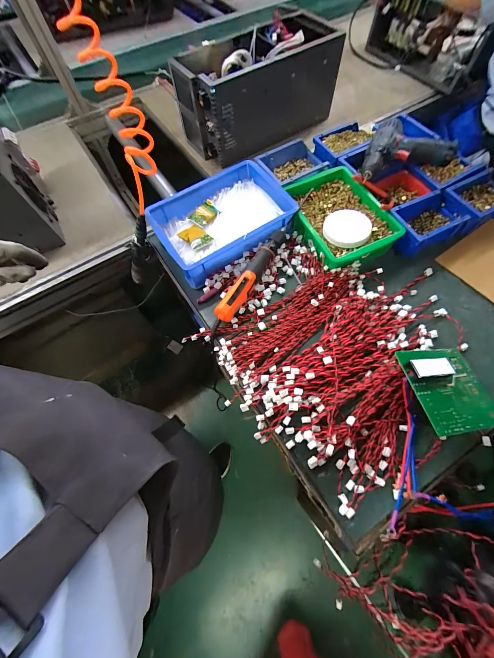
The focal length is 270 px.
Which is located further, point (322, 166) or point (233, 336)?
point (322, 166)

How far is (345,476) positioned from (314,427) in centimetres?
8.8

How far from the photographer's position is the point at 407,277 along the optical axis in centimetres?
60.3

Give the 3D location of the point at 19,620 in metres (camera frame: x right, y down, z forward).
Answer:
(-0.101, 0.130, 0.120)

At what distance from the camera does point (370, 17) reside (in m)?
1.158

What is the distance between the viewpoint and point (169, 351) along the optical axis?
1.360 metres

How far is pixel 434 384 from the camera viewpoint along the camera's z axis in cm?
44.5

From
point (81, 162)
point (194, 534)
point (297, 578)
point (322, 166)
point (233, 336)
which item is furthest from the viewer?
point (297, 578)

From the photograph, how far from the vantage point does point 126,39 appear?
3.422ft

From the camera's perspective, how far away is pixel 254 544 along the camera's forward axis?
3.632 feet

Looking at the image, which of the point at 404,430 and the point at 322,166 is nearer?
the point at 404,430

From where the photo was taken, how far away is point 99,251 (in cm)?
68.4

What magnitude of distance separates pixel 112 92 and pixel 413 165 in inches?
35.94

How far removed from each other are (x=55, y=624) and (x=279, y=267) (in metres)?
0.595

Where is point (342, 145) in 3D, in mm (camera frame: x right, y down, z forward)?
(263, -503, 738)

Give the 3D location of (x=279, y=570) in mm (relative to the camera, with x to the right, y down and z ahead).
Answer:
(126, 935, 1043)

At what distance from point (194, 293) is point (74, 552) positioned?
0.503 metres

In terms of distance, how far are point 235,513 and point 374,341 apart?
1.076 m

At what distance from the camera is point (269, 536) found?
1.126m

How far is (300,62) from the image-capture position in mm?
724

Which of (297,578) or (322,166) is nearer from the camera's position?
(322,166)

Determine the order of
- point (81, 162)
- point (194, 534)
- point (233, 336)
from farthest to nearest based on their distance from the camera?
point (81, 162) → point (233, 336) → point (194, 534)

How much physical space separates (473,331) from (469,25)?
1.117 metres
